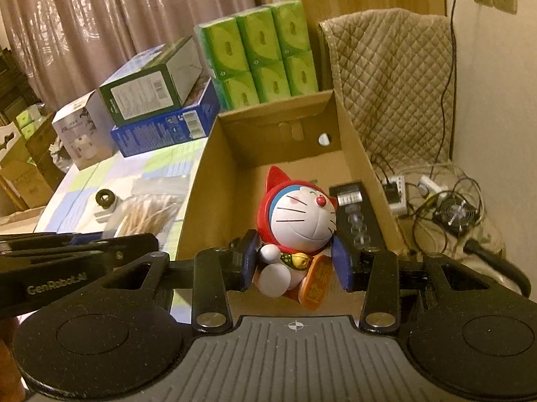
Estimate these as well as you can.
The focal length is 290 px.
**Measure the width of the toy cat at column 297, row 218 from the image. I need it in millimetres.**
33 millimetres.

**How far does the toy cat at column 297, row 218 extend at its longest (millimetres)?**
57 millimetres.

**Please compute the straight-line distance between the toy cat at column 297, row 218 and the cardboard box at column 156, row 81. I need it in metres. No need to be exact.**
0.60 metres.

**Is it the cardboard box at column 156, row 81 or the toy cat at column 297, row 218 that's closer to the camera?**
The toy cat.

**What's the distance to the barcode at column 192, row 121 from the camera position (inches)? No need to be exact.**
26 inches.

